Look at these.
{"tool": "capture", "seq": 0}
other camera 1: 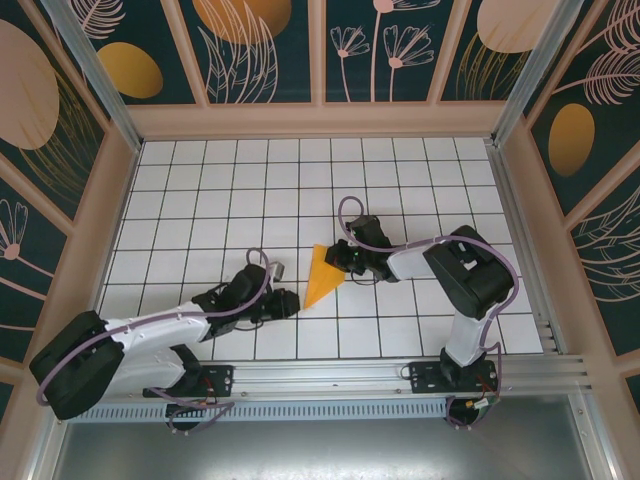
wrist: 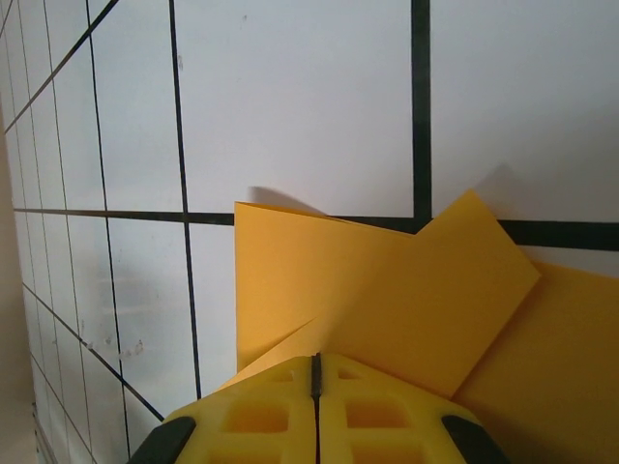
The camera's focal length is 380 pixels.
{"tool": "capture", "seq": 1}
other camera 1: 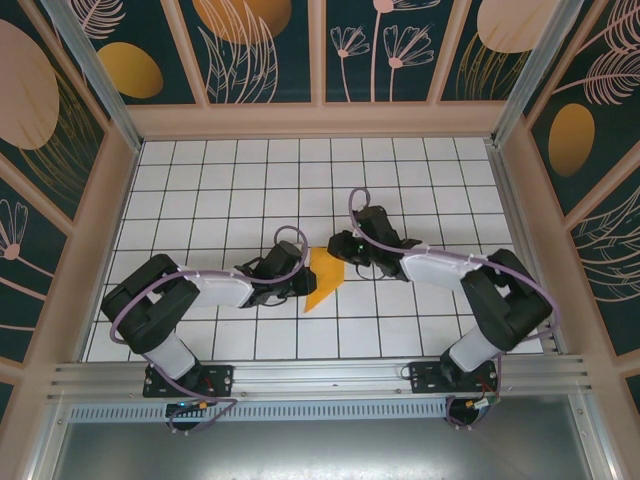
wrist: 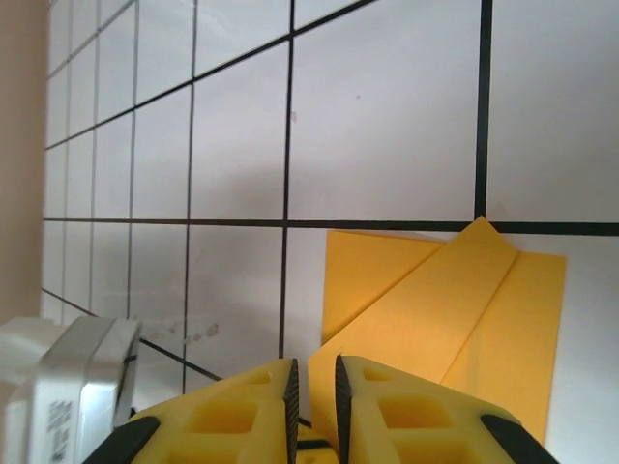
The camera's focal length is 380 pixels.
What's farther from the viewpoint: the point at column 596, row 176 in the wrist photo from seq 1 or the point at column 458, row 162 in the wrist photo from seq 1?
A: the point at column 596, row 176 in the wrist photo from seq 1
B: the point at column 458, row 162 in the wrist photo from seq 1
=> B
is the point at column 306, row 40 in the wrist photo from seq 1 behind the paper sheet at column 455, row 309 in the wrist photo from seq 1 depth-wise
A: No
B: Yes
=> B
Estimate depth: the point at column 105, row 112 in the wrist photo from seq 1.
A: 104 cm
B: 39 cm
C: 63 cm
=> B
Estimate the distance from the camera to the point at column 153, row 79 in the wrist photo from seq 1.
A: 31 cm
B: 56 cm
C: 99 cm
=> A
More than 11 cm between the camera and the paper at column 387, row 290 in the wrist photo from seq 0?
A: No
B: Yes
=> A
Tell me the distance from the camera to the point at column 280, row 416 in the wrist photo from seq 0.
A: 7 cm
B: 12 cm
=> A
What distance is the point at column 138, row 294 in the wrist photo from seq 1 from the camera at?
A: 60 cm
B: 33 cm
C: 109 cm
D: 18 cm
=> B
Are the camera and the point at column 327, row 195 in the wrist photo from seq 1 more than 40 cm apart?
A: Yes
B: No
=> B
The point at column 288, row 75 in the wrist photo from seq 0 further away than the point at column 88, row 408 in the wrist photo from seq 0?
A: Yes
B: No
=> B
